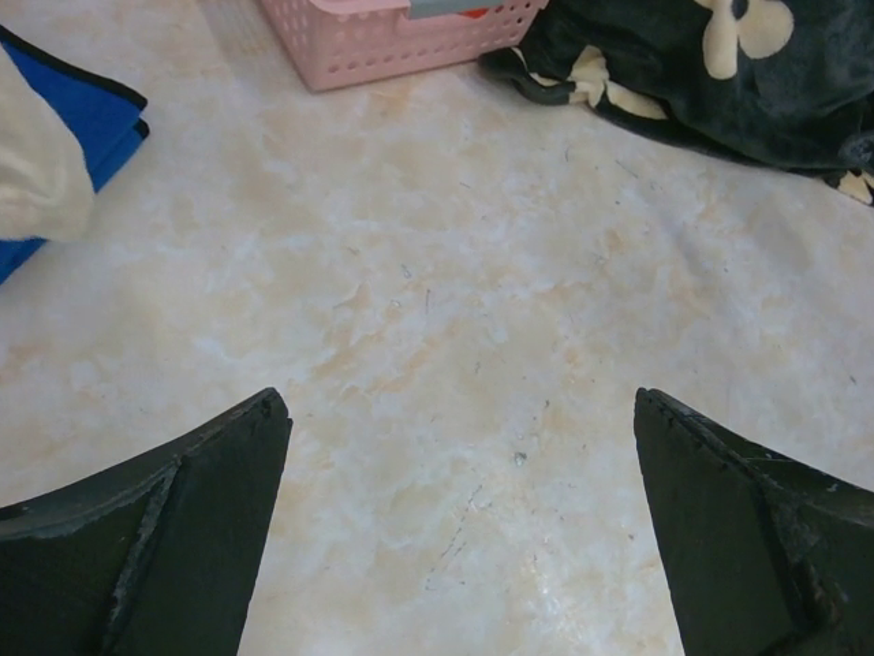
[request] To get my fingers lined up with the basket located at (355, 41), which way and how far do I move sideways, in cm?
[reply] 7.2 to the left
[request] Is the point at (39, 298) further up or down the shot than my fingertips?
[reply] up
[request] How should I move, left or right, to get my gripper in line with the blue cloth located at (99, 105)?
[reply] left
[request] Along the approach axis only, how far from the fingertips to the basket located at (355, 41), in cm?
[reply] 32.4
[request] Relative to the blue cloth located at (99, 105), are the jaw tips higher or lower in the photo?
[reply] lower
